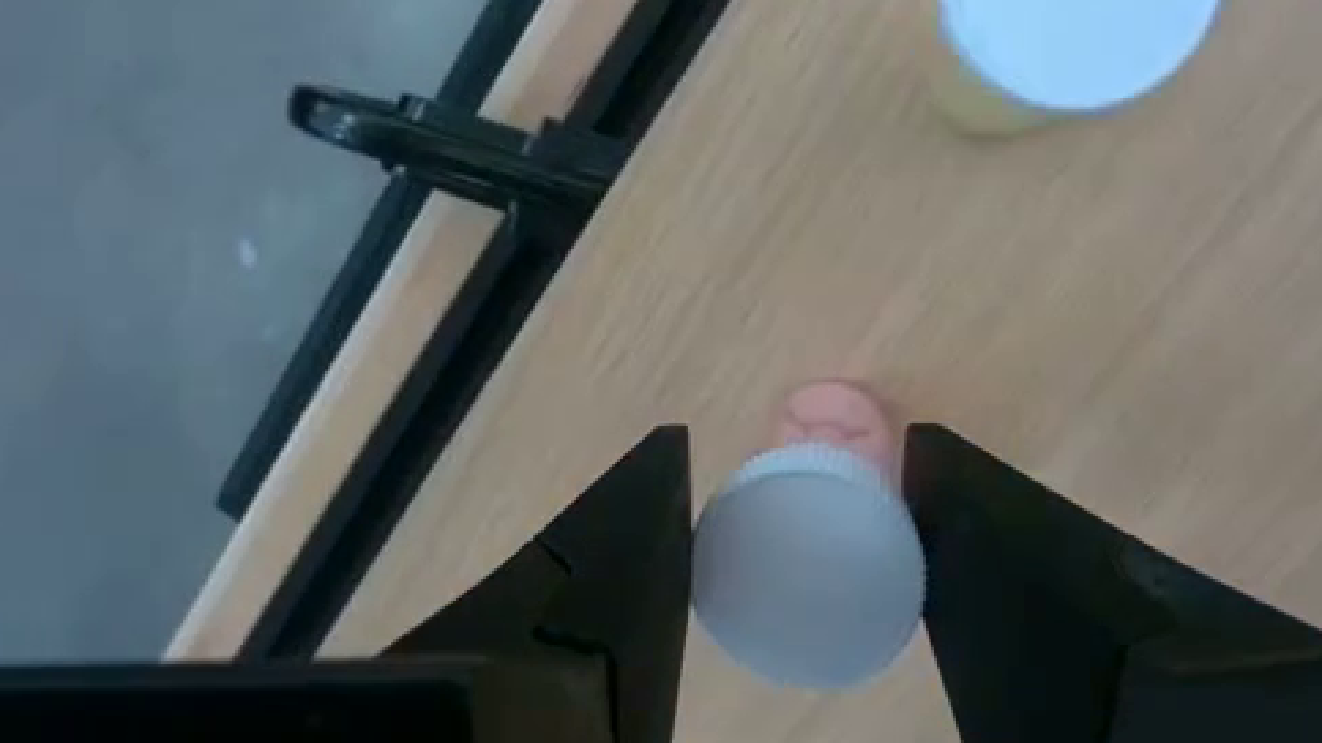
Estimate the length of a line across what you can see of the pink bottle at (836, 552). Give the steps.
Physical span ≈ 2.5 cm
Edges: (732, 472), (920, 618)
Span in pixels = sqrt((920 - 732)^2 + (618 - 472)^2) = 238 px
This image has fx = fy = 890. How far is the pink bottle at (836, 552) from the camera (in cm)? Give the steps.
Distance = focal length * physical span / span in pixels = 890 * 2.5 / 238 = 9.3 cm
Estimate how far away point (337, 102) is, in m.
0.172
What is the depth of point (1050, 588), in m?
0.067
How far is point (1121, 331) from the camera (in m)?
0.146
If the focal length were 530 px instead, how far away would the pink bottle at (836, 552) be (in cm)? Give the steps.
Distance = focal length * physical span / span in pixels = 530 * 2.5 / 238 = 5.6 cm
